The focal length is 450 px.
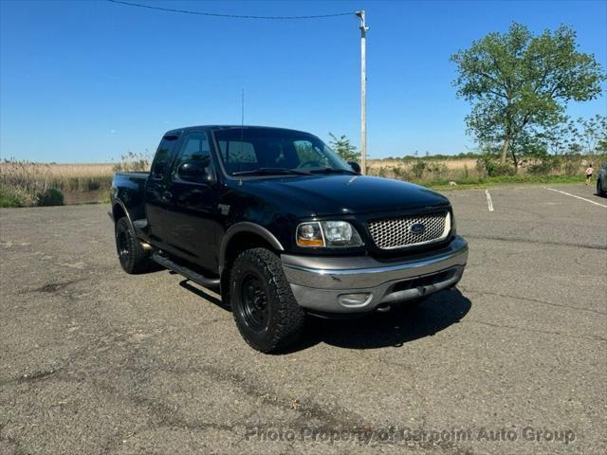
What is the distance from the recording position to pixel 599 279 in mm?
5715

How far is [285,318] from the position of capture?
3.31 metres

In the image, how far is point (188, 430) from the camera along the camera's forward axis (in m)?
2.63

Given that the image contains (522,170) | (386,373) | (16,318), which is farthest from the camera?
(522,170)

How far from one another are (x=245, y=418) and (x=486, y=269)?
465cm

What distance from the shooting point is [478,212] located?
12.9 meters

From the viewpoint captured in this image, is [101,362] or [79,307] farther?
[79,307]

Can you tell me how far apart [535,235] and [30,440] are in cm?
888

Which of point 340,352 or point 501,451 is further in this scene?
point 340,352

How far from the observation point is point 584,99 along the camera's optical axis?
35344 millimetres

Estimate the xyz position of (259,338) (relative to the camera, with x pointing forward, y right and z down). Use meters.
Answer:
(3.57, -0.35, 0.88)

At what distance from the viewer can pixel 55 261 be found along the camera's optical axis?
7211 mm

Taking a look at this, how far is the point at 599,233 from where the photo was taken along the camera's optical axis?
898cm

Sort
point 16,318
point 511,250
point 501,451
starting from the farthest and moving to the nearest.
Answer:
point 511,250
point 16,318
point 501,451

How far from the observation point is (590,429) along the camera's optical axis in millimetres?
2582

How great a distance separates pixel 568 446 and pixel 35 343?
4.05 metres

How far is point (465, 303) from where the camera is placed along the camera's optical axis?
4832mm

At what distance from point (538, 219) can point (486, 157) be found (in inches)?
1046

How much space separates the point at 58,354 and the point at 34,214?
12087 millimetres

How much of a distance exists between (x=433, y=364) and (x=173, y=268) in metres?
2.78

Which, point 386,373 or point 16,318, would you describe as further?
point 16,318

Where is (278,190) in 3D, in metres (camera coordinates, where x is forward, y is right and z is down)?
(3.58, -0.20, -0.30)

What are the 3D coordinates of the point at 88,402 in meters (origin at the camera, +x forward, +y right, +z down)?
(2.96, -1.40, 1.14)
